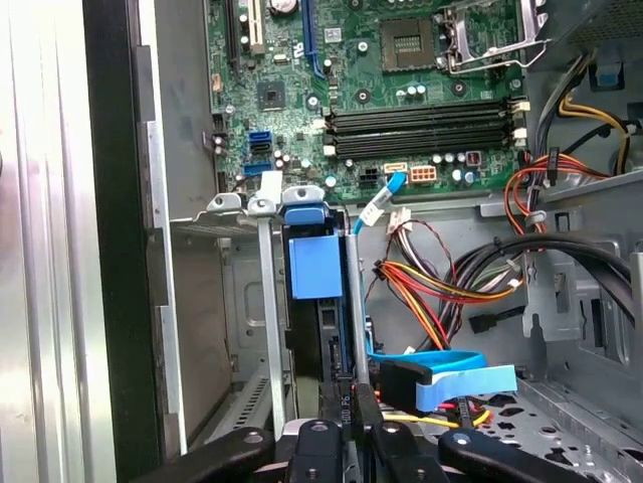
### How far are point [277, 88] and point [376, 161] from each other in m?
0.098

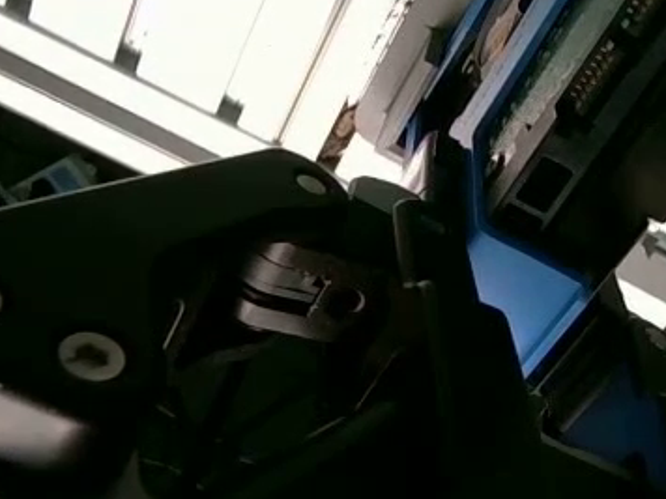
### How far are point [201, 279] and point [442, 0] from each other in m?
0.178

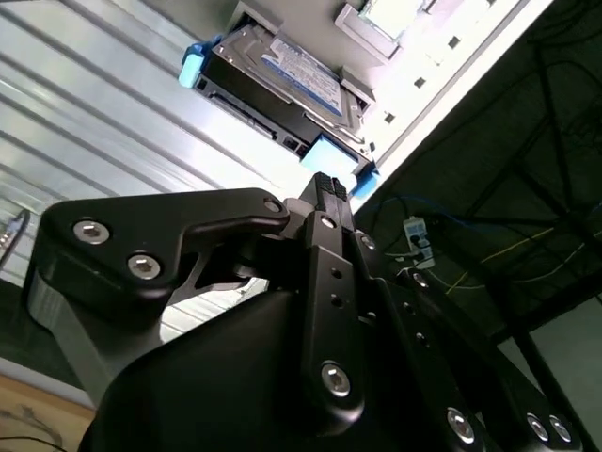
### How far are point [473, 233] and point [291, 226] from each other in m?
1.398

